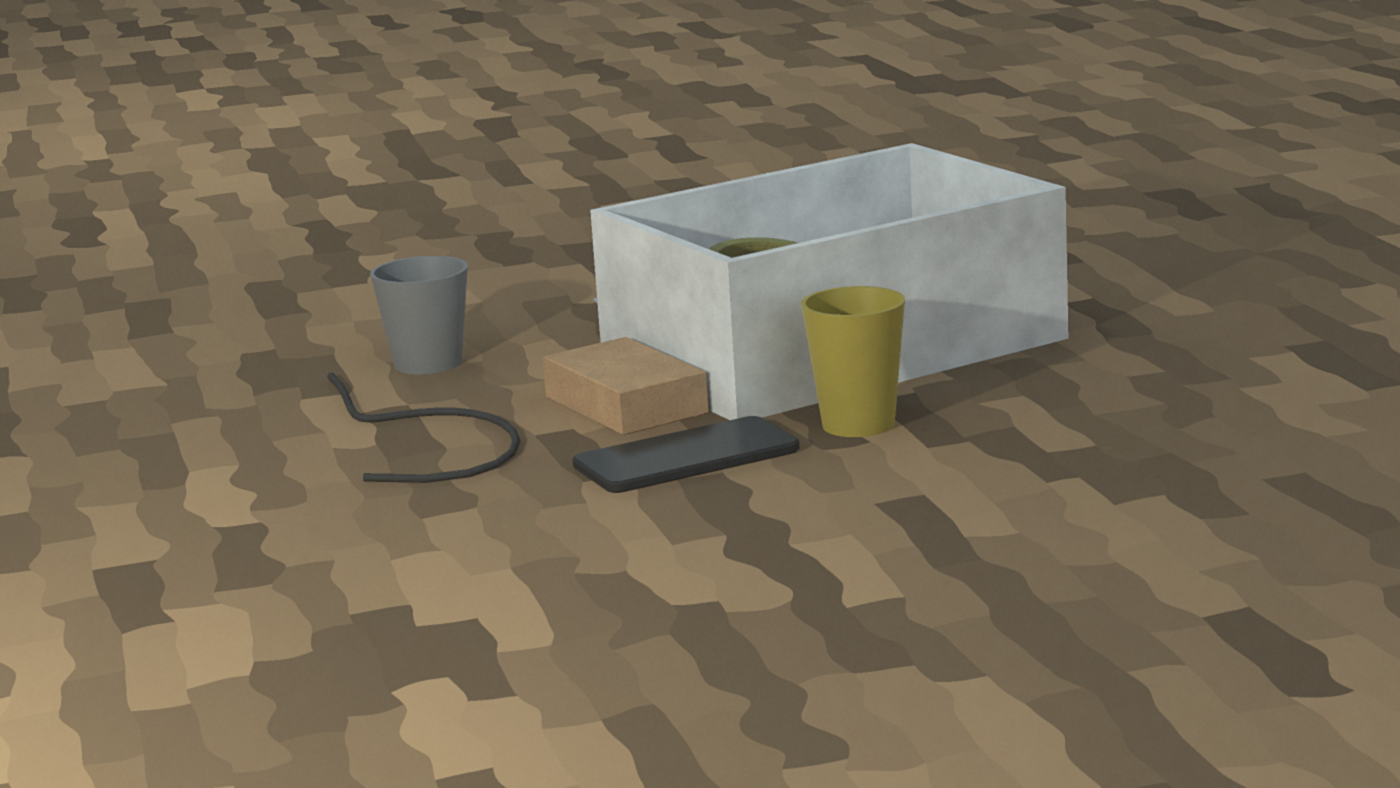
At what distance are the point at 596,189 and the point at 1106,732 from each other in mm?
1287

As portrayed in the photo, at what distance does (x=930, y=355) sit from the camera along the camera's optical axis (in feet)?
6.636

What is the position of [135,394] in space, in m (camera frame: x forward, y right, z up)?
(2.099, -0.436, 0.000)

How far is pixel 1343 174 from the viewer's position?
250.8cm

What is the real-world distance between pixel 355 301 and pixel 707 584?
734 mm

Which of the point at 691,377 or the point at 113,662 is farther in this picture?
the point at 691,377

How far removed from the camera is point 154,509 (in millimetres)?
1852

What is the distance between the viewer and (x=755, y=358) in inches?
76.41

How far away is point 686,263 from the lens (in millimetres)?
1961

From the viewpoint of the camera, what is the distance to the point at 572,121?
9.576 ft

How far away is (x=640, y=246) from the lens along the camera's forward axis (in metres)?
2.016

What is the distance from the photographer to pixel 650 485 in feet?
6.020

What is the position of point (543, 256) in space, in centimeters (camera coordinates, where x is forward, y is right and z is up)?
(240.7, -13.9, 12.2)

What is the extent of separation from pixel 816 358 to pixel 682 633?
354mm

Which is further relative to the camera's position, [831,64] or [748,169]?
[831,64]

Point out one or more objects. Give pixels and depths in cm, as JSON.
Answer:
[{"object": "box", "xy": [625, 385], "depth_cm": 194.1}, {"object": "phone", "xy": [685, 454], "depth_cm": 186.7}]

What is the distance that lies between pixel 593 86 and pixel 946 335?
114.3 centimetres

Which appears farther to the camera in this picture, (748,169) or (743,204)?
(748,169)
